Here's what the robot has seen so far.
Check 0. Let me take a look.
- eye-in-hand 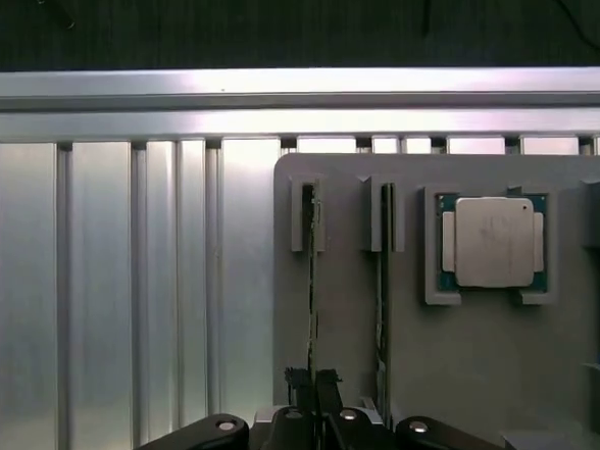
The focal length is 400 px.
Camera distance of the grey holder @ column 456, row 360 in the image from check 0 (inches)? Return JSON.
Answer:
{"result_in": 8}
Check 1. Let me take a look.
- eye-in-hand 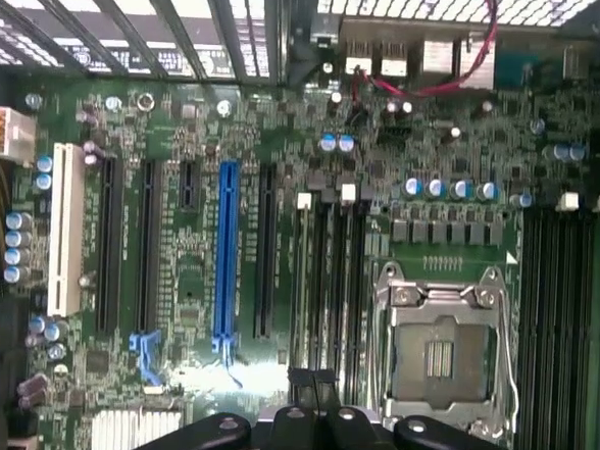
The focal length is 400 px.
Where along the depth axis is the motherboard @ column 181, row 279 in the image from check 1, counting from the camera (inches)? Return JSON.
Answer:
{"result_in": 8}
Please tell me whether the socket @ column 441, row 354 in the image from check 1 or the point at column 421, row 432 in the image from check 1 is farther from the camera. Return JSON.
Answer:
{"result": "socket @ column 441, row 354 in the image from check 1"}
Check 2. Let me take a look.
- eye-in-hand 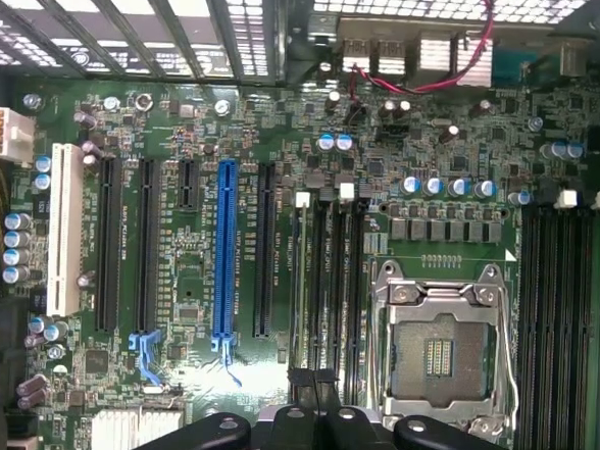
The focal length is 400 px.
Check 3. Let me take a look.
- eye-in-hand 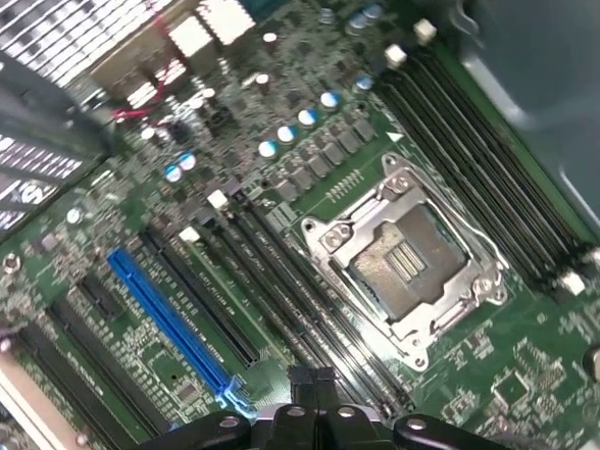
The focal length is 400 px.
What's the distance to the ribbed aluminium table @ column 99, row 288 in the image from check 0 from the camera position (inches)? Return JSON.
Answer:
{"result_in": 8}
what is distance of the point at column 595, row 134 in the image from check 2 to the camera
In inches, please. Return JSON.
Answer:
{"result_in": 9}
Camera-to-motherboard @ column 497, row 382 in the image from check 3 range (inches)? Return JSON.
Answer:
{"result_in": 9}
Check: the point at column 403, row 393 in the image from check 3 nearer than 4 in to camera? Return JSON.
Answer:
{"result": false}
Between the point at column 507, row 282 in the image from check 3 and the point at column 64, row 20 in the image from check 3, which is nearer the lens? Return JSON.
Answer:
{"result": "point at column 64, row 20 in the image from check 3"}
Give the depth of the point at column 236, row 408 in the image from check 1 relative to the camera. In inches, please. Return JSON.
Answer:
{"result_in": 8}
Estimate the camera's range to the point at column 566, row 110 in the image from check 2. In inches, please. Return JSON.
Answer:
{"result_in": 9}
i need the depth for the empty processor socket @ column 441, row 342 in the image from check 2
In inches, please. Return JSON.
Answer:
{"result_in": 8}
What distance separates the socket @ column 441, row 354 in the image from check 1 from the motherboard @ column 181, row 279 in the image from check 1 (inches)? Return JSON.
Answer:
{"result_in": 6}
